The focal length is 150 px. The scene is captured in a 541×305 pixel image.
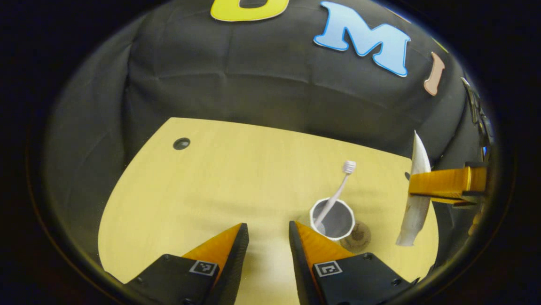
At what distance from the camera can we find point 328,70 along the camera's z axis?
0.439 m

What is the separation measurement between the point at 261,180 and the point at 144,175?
338 millimetres

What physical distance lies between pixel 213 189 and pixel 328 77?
1.820 ft

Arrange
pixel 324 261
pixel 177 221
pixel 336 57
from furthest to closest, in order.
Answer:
pixel 336 57
pixel 177 221
pixel 324 261

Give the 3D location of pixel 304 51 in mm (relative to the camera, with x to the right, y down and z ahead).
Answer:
(116, -393, 392)

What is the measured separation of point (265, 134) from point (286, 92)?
196 millimetres

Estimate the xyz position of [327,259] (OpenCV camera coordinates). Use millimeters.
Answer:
(40, 82, 72)

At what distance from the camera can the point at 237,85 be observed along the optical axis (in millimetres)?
492

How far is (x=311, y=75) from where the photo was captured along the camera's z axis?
0.459m

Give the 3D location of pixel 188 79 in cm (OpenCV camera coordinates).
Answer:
(-31.7, -33.1, 46.0)

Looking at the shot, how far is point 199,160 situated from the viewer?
38.4 centimetres

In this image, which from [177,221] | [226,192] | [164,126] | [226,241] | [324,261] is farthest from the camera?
[164,126]

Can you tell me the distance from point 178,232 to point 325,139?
575mm

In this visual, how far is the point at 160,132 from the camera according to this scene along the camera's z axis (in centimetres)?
45.3

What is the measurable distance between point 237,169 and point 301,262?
12.93 inches

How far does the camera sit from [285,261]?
213mm

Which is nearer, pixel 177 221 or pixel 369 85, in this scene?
pixel 177 221

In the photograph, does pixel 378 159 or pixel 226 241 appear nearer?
pixel 226 241

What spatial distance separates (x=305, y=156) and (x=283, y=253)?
0.320m

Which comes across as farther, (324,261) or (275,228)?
(275,228)

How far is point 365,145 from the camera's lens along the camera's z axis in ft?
2.062

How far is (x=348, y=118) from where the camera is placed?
1.827ft

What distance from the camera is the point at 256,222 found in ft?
0.902
